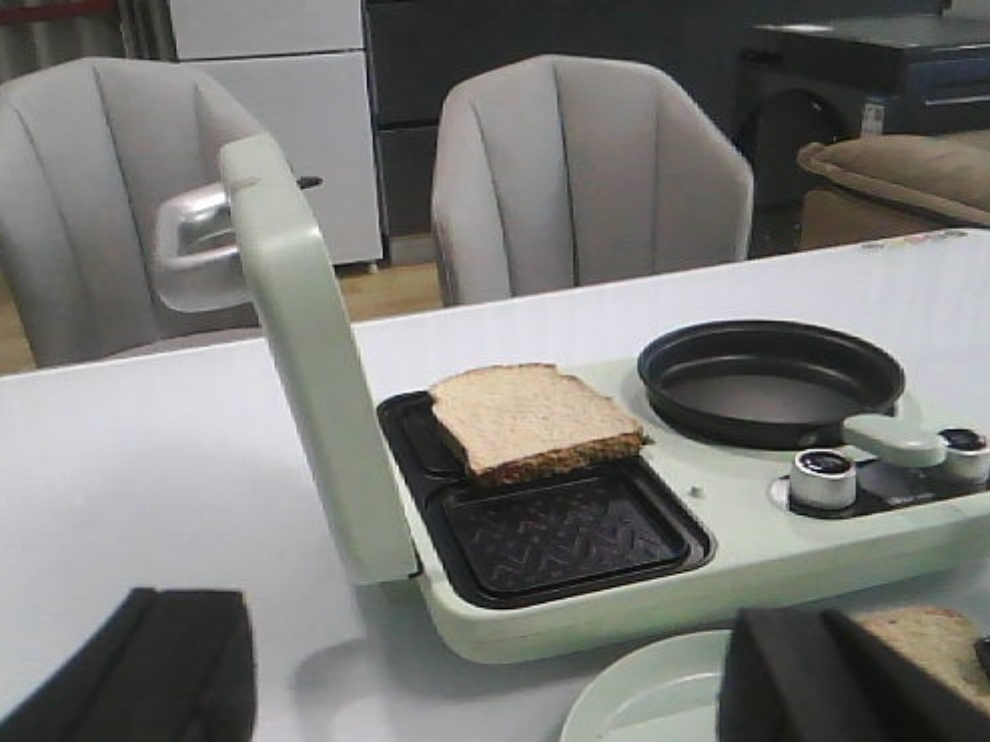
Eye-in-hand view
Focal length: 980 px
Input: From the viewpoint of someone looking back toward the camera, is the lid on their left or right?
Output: Right.
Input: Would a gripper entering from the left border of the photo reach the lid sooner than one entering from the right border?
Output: Yes.
